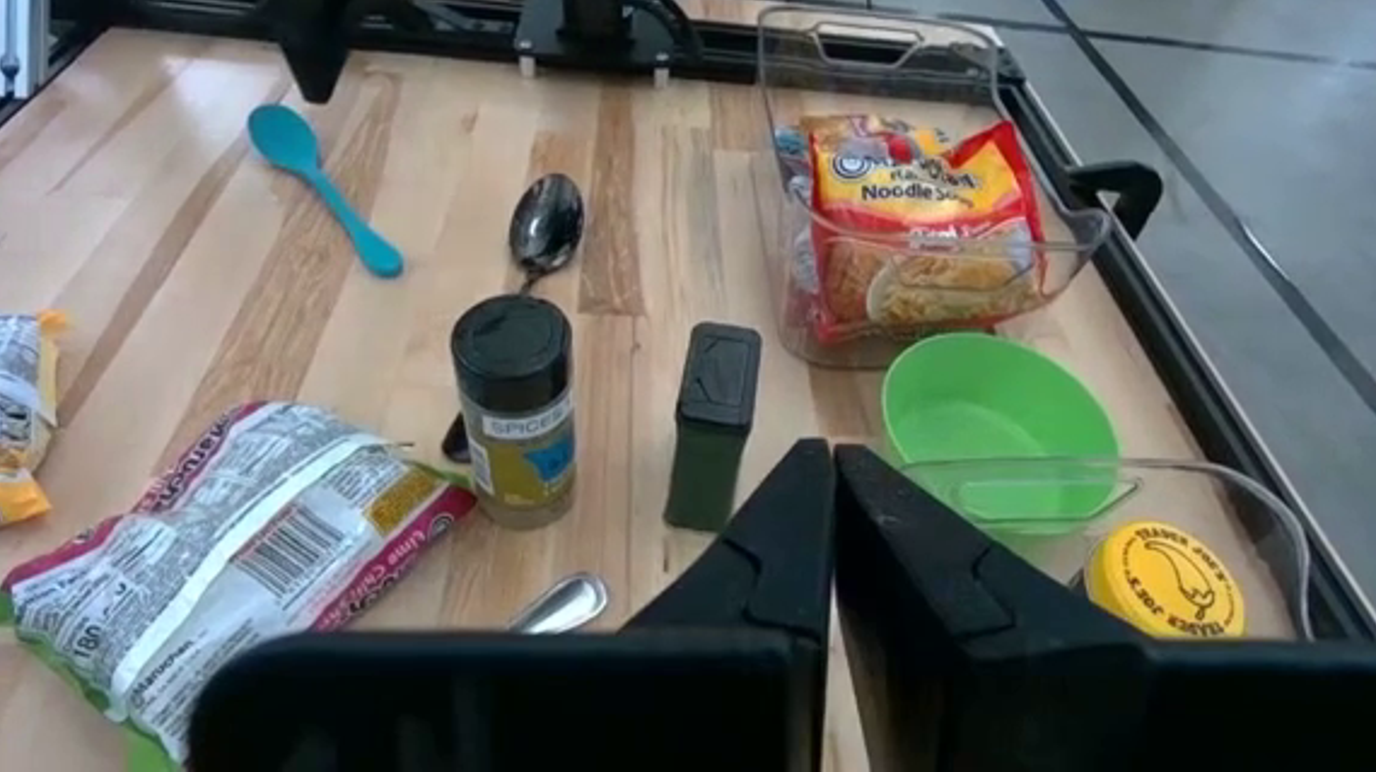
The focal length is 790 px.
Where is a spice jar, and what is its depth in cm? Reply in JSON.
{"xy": [512, 408], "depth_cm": 29.5}
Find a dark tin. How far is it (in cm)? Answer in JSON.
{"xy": [710, 425], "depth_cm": 31.2}
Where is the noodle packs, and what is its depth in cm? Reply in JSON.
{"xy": [918, 208], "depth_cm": 41.8}
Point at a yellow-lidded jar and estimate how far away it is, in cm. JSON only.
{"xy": [1167, 575], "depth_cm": 25.3}
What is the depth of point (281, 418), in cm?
33.7
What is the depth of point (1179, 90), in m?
2.956
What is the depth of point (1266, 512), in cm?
41.4
